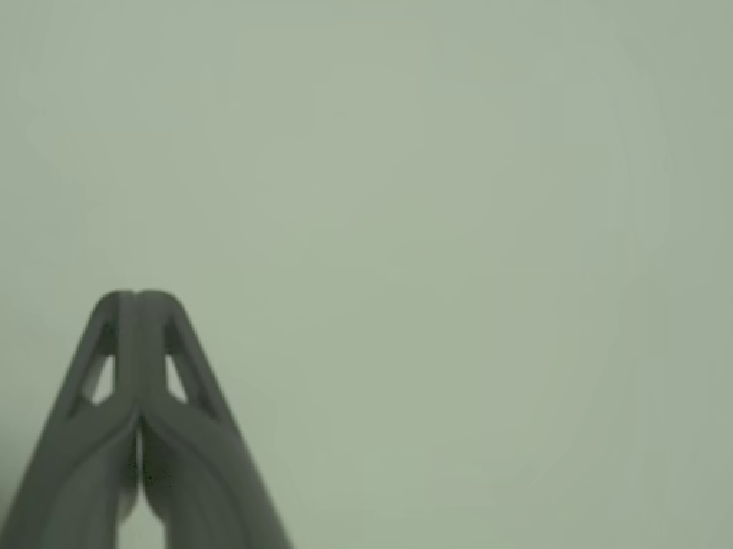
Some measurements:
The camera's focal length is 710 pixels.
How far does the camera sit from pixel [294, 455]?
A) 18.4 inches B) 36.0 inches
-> A)
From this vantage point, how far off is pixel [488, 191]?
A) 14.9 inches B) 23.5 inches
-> A)
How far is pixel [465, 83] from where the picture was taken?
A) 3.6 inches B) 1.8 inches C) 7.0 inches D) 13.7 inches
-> D)
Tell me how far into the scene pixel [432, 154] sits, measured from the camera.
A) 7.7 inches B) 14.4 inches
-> B)
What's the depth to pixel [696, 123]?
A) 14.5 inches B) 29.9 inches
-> A)
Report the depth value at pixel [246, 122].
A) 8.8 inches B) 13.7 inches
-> B)
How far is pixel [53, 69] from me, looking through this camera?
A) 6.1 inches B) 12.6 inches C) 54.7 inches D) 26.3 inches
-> B)
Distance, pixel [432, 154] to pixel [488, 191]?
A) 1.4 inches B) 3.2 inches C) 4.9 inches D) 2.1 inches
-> A)
